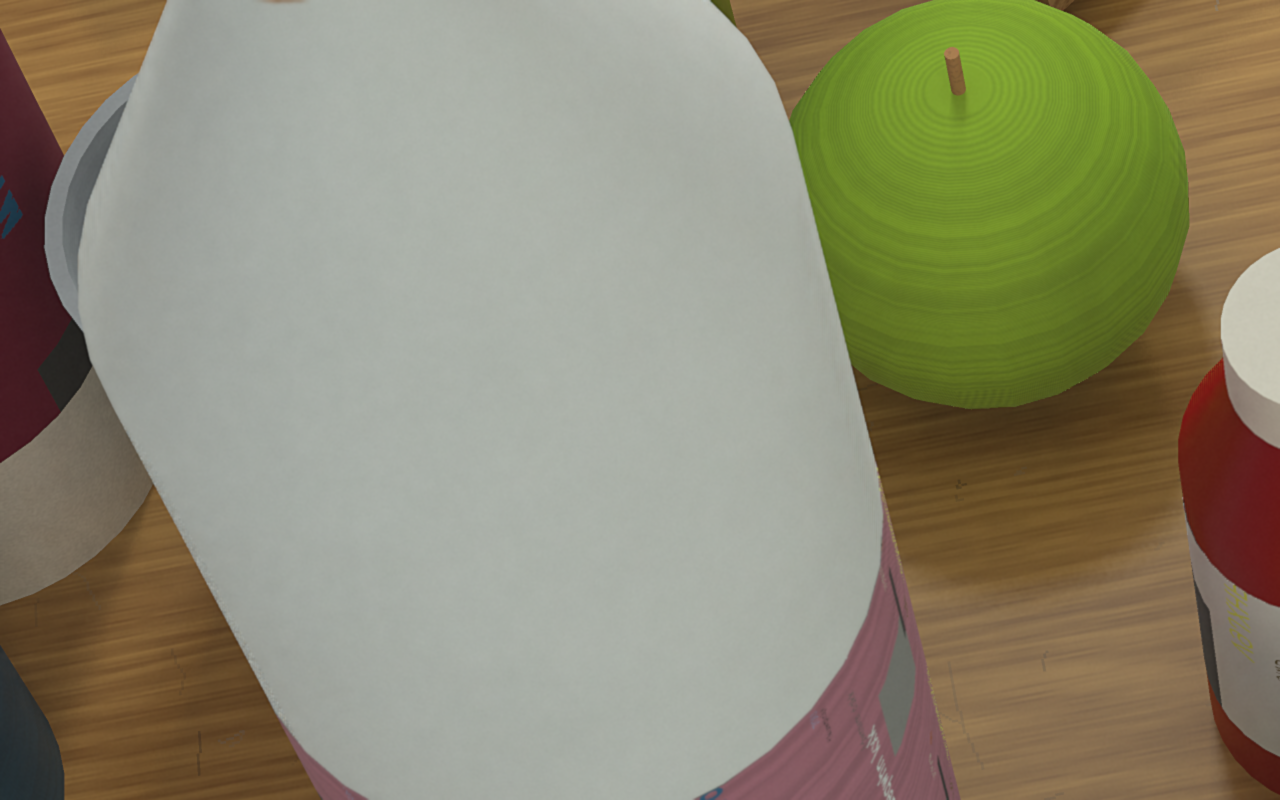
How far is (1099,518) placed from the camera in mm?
733

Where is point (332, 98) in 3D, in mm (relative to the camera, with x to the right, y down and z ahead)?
(-33, -32, 452)

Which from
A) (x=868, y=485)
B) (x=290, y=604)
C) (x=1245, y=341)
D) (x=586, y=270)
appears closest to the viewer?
(x=586, y=270)

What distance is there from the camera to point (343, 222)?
0.46 m

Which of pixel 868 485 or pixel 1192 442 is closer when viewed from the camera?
pixel 868 485

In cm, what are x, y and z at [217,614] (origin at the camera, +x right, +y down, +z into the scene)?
(-7.6, 3.8, 75.5)

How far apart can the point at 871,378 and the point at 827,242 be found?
3.2 centimetres

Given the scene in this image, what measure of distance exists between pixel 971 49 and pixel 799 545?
0.21 meters

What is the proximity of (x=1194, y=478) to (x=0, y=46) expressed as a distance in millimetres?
210

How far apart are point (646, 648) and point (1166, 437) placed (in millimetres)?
248

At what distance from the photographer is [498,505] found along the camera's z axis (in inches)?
18.76

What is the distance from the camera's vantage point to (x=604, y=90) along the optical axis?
469 mm

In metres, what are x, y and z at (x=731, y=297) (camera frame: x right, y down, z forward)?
(0.010, -0.012, 0.482)

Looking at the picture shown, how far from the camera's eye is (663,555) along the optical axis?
49.6 centimetres

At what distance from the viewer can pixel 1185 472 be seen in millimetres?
643

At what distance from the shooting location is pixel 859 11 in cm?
80.1

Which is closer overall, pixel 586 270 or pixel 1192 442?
pixel 586 270

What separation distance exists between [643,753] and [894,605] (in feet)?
0.18

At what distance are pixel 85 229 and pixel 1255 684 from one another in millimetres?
240

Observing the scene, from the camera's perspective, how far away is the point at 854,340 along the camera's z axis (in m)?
0.72

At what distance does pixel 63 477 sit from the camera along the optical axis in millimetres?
746

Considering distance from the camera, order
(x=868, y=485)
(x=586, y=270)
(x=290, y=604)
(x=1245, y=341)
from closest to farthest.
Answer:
(x=586, y=270) < (x=290, y=604) < (x=868, y=485) < (x=1245, y=341)

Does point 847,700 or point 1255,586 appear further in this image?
point 1255,586
